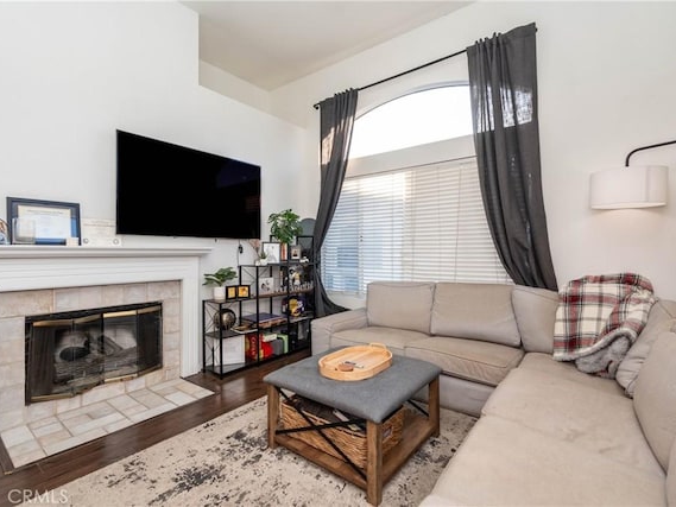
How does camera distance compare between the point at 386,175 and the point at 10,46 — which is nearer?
the point at 10,46

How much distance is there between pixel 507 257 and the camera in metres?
2.71

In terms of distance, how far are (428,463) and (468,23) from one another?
3.48 metres

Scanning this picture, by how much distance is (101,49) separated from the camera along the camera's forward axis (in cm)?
251

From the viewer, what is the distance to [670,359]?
4.01 feet

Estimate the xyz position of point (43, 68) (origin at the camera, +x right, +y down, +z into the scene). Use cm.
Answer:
(-199, -125, 224)

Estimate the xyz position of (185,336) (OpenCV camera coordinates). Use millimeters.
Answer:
(-1349, 739, 2940)

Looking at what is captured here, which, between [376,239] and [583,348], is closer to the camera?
[583,348]

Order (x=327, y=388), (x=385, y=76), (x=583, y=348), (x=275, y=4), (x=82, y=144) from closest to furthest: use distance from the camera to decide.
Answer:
(x=327, y=388) → (x=583, y=348) → (x=82, y=144) → (x=275, y=4) → (x=385, y=76)

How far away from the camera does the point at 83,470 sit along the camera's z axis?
1.65 m

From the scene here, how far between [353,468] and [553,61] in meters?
3.16

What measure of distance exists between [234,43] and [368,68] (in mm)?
1464

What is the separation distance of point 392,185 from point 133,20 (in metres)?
2.67

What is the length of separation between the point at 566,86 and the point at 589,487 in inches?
107

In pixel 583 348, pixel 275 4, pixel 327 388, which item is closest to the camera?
pixel 327 388

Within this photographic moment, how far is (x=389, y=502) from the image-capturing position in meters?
1.45

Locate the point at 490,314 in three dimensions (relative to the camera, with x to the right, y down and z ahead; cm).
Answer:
(114, 46, 251)

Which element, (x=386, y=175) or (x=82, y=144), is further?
(x=386, y=175)

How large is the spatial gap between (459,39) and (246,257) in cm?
294

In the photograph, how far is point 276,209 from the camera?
12.7ft

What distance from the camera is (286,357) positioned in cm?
342

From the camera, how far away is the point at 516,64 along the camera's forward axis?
269 cm

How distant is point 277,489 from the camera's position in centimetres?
153
